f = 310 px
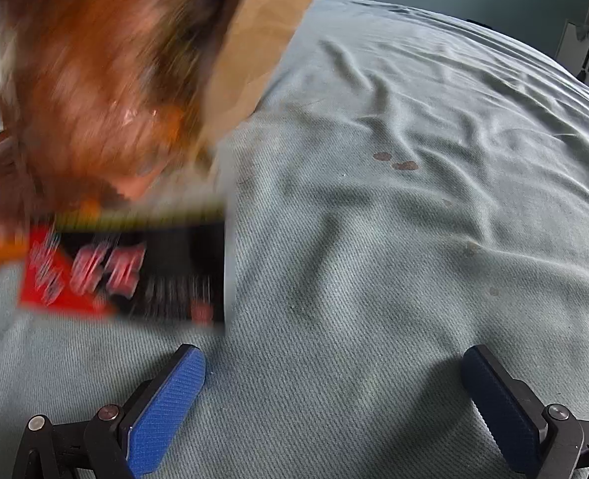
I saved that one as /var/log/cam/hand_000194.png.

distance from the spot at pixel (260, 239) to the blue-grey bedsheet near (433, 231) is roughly 8.3 cm
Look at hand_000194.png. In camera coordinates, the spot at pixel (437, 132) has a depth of 19.1 cm.
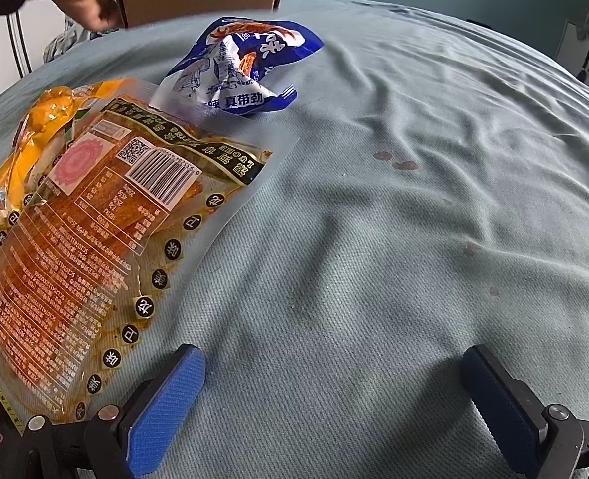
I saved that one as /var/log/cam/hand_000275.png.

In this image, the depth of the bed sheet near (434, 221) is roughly 14.1 cm.
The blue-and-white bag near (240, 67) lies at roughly 19.7 cm from the camera.
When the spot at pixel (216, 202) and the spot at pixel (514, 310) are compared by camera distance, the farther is the spot at pixel (216, 202).
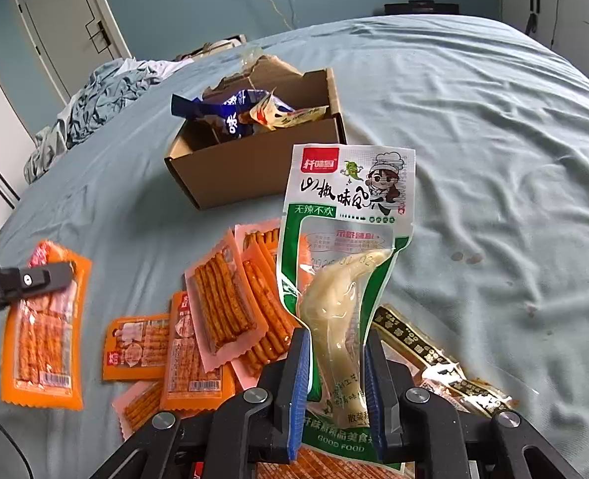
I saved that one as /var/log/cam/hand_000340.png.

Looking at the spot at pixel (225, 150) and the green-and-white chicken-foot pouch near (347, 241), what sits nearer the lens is the green-and-white chicken-foot pouch near (347, 241).
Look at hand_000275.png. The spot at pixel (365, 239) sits 13.7 cm from the camera.
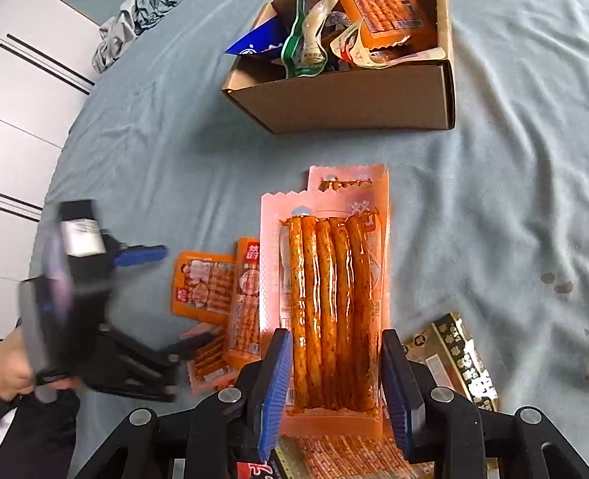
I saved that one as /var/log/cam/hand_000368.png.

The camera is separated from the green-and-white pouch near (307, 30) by 20.3 cm.
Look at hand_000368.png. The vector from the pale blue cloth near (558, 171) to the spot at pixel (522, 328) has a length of 12.0 cm.
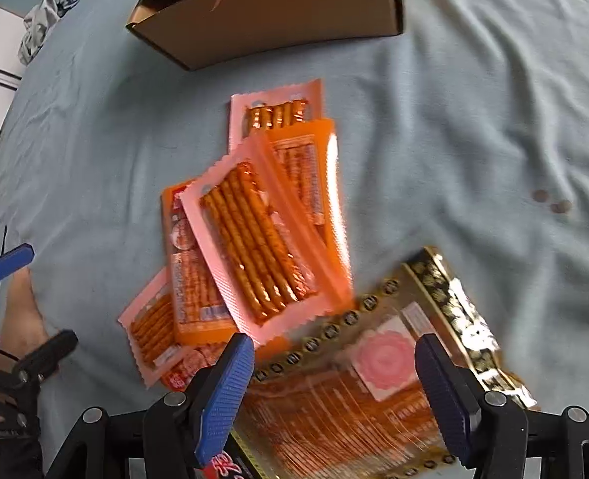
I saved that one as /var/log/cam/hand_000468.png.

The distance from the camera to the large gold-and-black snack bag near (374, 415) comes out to 14.1 cm.
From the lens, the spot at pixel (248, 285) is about 17.2 cm away.
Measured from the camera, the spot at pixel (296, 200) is 16.9 cm away.
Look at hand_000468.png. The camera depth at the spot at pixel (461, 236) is 14.5 cm.
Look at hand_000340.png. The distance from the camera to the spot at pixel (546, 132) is 26.4 cm.
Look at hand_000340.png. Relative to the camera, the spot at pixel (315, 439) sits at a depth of 9.8 cm.
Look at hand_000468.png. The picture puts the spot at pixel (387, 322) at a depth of 15.0 cm.
